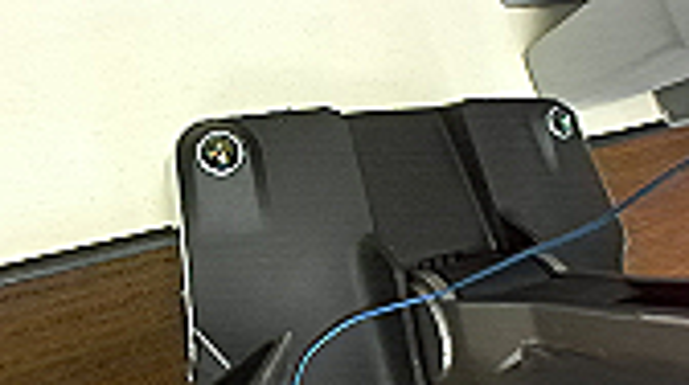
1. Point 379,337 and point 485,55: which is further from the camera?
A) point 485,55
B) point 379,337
A
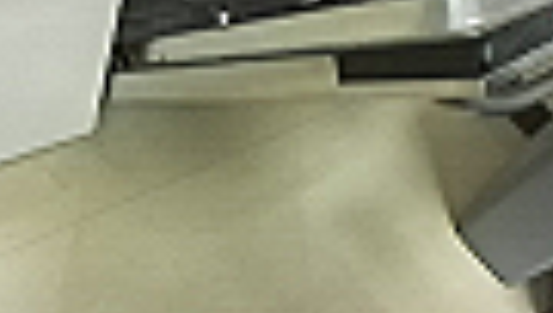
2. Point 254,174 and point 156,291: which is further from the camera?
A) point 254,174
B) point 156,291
A
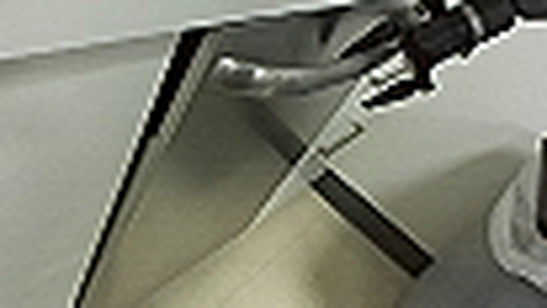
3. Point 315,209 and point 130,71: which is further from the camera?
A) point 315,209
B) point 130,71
A
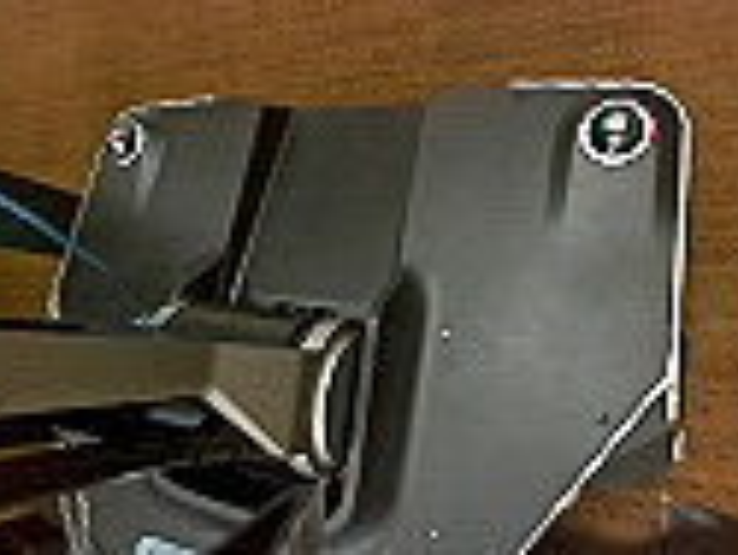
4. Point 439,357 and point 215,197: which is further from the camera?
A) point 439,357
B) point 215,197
B
